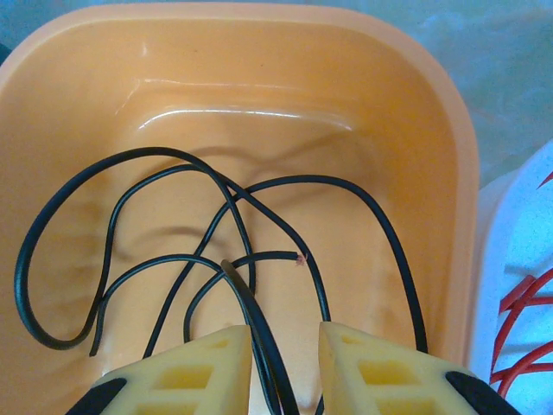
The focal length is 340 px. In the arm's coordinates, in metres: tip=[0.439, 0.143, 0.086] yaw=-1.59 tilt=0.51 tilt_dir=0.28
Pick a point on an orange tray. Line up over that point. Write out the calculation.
Orange tray: pixel (259, 22)
Spot straight below the gripper: (307, 292)
Offset right in the picture ≈ -0.005 m
Offset up in the picture ≈ 0.092 m
Picture right, in the arm's axes = (cos(yaw), sin(yaw)) = (cos(-1.59), sin(-1.59)) = (-0.019, -1.000)
Picture up, in the arm's axes = (-sin(yaw), cos(yaw)) = (1.000, -0.019)
Move = offset right · picture right + offset up · picture up = -0.005 · (-0.019, -1.000) + 0.092 · (1.000, -0.019) = (0.092, 0.003) m
New position = tip + move = (0.439, 0.143) + (0.092, 0.003) = (0.531, 0.146) m
Distance to move = √(0.092² + 0.003²) = 0.092 m
Already lined up (within 0.02 m)? 0.092 ≥ 0.02, so no
